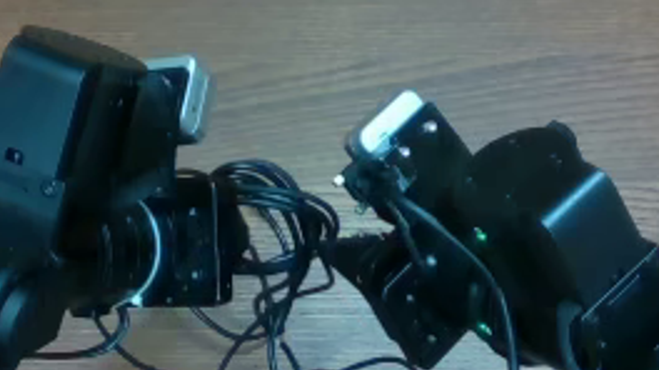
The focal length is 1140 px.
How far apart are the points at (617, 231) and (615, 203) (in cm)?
1.3
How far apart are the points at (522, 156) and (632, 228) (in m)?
0.055
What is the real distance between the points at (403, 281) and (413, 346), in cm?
3.9
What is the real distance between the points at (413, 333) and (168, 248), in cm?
13.5
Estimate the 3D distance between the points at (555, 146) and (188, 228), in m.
0.189
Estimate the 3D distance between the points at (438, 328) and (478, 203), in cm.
13.7
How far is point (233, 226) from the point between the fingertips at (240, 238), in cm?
2.1
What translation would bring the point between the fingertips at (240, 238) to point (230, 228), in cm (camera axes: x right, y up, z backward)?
-0.5, 0.6, 2.3
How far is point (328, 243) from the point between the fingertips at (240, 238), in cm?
5.2
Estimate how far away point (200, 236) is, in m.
0.568
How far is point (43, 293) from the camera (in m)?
0.442
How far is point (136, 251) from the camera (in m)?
0.542
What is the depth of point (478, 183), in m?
0.492
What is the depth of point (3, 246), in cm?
42.8
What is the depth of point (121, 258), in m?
0.533
